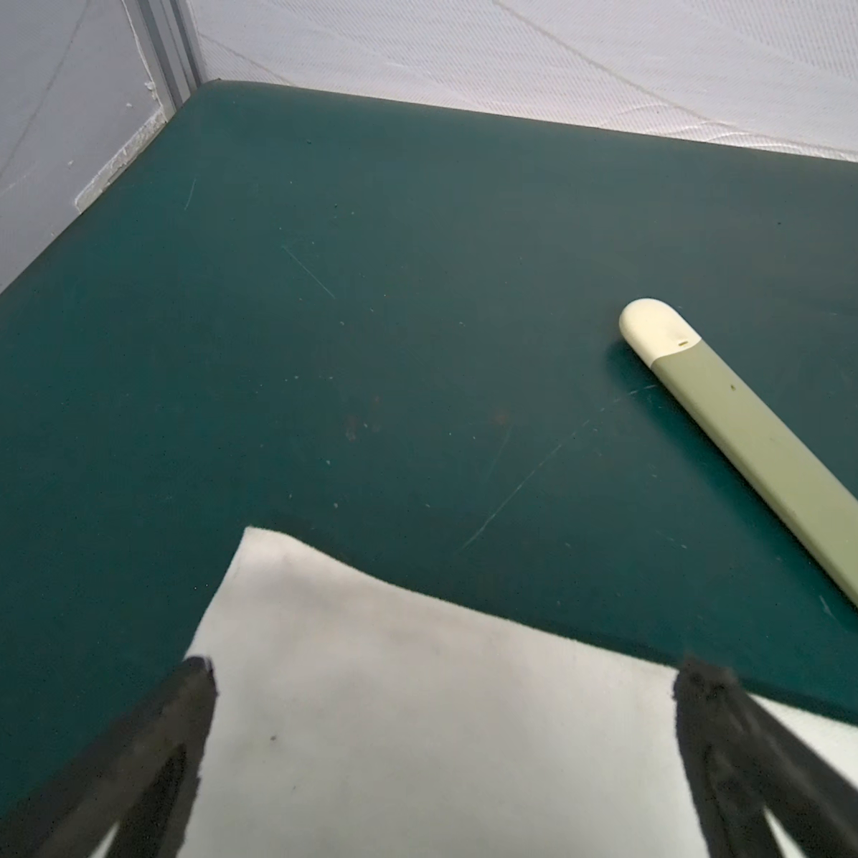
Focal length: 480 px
you're the gripper. is the green knife seen at [786, 478] less than 30 cm from your fingertips? Write 1 for yes and 0 for no. Answer: 1
